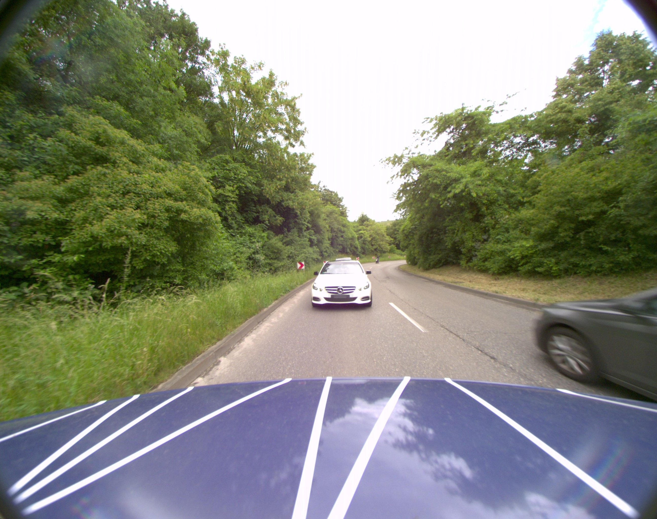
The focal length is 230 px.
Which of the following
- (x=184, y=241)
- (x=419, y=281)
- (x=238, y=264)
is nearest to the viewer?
(x=184, y=241)

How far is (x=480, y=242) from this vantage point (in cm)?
1283

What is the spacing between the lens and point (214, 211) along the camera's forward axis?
36.2 feet

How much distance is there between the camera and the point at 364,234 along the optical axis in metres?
53.5

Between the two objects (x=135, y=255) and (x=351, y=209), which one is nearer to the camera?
(x=135, y=255)

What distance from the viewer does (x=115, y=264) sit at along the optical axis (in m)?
4.74

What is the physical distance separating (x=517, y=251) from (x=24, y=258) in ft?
48.0

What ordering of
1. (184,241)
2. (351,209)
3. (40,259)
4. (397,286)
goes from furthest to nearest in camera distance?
(351,209)
(397,286)
(184,241)
(40,259)

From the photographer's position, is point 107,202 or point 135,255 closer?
point 107,202

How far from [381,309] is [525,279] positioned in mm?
6723

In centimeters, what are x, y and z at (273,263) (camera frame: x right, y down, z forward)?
(-351, 8, 1446)

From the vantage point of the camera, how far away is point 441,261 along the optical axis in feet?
62.7

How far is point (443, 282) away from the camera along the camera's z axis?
41.3ft

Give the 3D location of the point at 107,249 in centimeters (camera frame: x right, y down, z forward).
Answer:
(-412, -23, 427)

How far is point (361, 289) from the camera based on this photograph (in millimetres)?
6703

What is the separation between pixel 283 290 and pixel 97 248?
5.63m

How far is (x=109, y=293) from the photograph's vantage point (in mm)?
5233

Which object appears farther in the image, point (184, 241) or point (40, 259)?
point (184, 241)

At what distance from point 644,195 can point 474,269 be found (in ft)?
25.7

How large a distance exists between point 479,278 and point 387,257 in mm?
48714

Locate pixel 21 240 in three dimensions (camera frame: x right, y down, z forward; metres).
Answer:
(-5.07, -0.35, 3.80)

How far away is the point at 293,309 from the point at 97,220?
5.18m

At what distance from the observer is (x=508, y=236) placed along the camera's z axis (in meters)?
11.2
